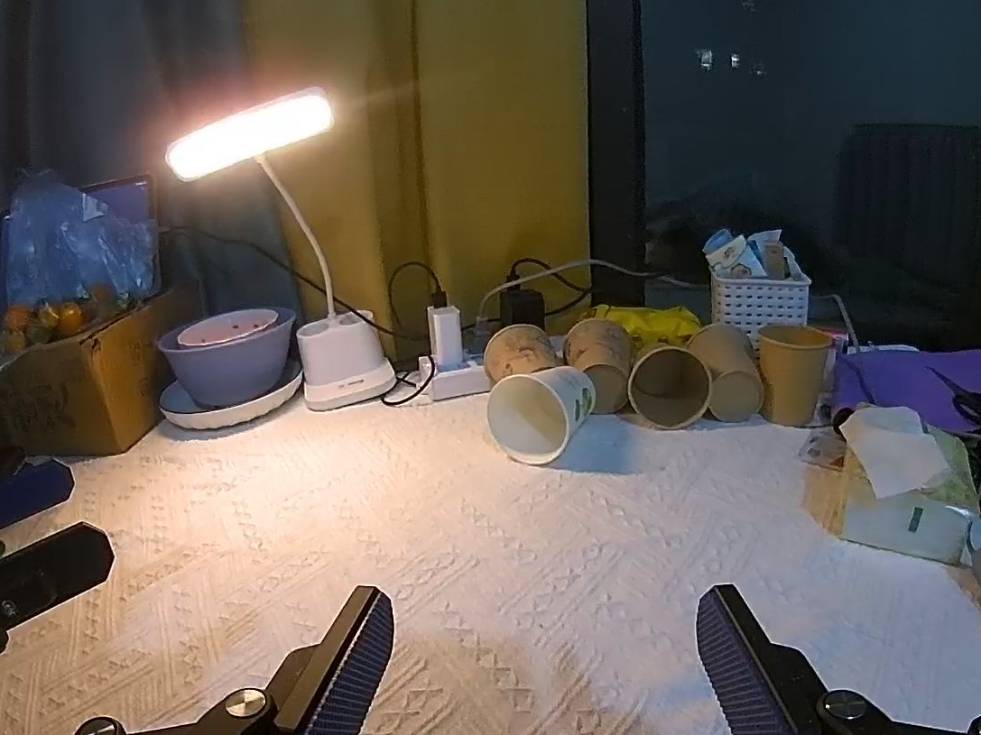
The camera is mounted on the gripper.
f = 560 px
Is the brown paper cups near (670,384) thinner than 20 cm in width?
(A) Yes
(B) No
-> (A) Yes
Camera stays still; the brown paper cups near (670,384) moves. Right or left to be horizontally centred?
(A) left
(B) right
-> (A) left
